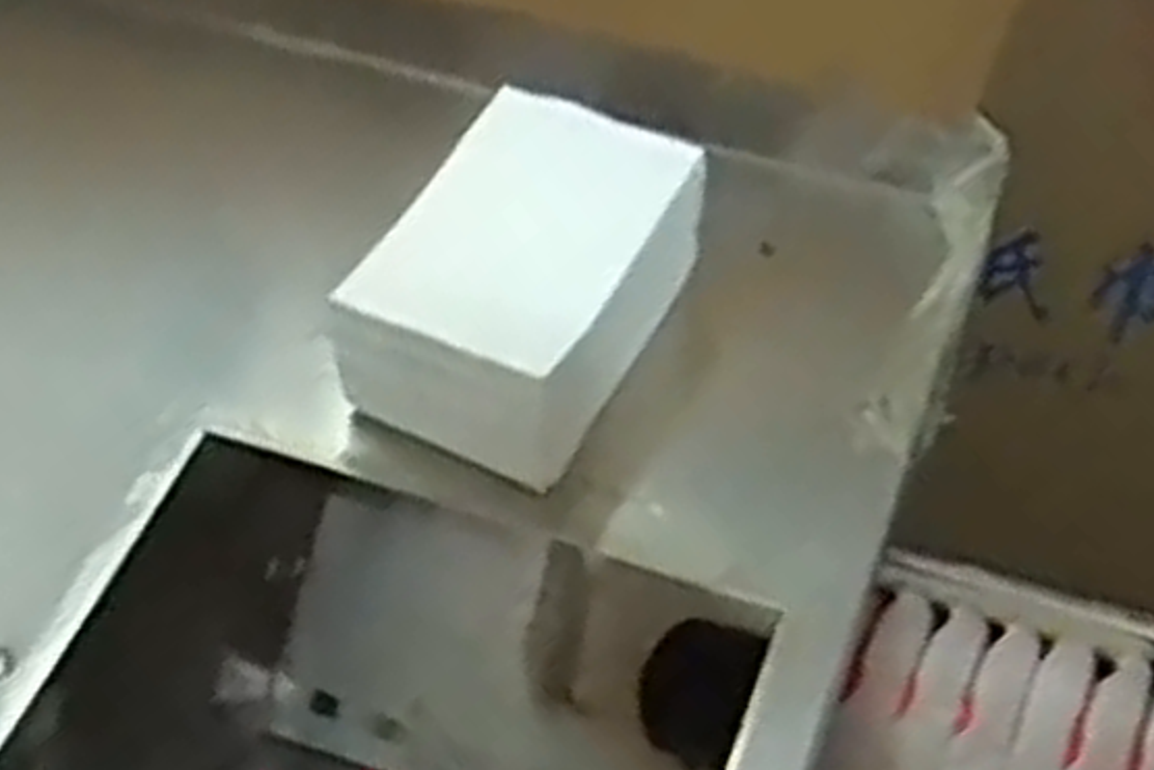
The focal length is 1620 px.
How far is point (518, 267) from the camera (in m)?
0.44
